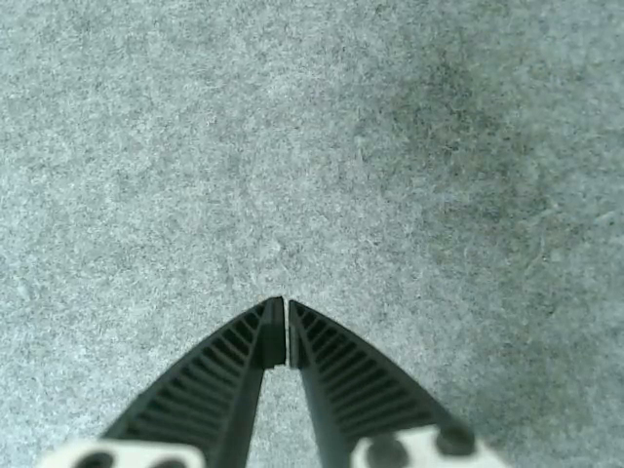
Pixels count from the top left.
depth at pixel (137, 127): 10.6 inches.
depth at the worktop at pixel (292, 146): 10.2 inches.
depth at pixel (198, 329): 10.8 inches.
